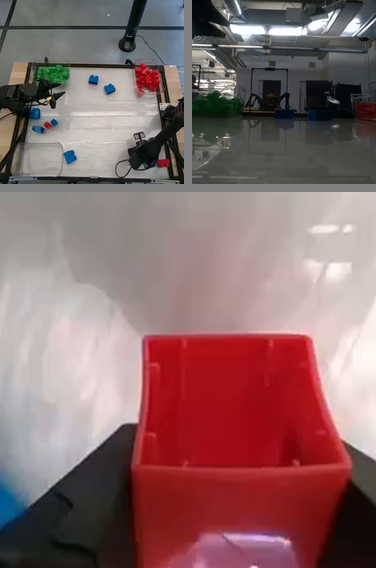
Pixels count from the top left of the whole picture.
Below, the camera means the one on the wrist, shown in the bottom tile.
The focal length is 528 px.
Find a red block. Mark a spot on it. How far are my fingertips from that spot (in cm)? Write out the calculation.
Where the fingertips would meet: at (216, 459), depth ≈ 10.9 cm
Red block: at (229, 473), depth ≈ 7.7 cm
Forward = object depth - fingertip depth = 7.7 - 10.9 = -3.2 cm
Right of the fingertips ≈ -0.1 cm
Down from the fingertips ≈ -0.3 cm
Straight-line distance = √(forward² + right² + down²) = √((-3.2)² + (-0.1)² + (-0.3)²) = 3.2 cm
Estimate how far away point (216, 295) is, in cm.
12.9
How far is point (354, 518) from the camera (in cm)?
7.7
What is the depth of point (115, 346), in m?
0.136
